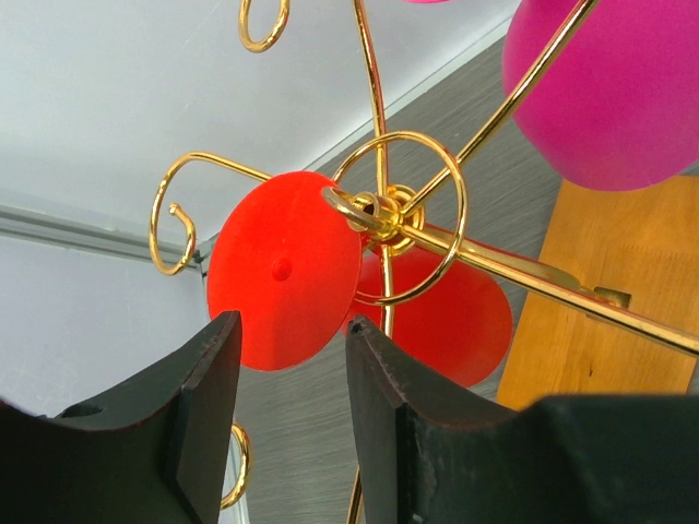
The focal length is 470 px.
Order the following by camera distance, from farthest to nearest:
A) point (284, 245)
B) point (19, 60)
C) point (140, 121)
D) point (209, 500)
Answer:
point (140, 121)
point (19, 60)
point (284, 245)
point (209, 500)

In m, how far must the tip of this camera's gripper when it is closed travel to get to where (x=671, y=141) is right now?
0.178

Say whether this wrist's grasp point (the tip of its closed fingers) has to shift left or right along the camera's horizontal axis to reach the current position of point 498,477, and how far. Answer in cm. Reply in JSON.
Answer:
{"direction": "right", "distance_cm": 3.3}

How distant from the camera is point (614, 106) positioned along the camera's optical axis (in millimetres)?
192

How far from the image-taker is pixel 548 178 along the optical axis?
44.9 centimetres

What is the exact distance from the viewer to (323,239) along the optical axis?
6.66 inches

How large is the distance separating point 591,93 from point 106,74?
0.435 m

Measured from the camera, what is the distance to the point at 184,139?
0.553m

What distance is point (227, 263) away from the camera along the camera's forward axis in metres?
0.192

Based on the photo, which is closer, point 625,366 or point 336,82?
point 625,366

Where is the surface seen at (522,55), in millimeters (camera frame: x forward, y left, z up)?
(194, -67, 81)

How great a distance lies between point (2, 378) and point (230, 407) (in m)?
0.556

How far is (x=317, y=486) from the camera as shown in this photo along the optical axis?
54.4 centimetres

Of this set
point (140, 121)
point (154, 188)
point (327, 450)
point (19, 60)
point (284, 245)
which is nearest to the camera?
point (284, 245)

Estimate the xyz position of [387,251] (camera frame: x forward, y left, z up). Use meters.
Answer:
(0.161, -0.012, 0.003)

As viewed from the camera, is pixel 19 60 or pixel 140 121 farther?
pixel 140 121

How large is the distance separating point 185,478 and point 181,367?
0.083 ft

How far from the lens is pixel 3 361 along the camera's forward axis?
0.524 metres

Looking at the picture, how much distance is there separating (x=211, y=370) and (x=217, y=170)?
1.850ft

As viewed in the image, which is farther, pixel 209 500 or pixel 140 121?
pixel 140 121

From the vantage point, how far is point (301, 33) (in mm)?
466

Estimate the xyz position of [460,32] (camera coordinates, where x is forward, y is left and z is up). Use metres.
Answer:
(0.515, -0.116, 0.243)

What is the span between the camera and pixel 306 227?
0.176 metres

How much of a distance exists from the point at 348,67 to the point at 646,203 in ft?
1.030

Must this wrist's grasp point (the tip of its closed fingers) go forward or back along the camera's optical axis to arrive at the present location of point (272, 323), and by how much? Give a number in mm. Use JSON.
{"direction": "forward", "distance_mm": 25}

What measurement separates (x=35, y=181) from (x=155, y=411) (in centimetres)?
61.3

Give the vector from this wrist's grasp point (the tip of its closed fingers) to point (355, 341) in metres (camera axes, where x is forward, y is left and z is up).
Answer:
(-0.022, -0.020, -0.001)
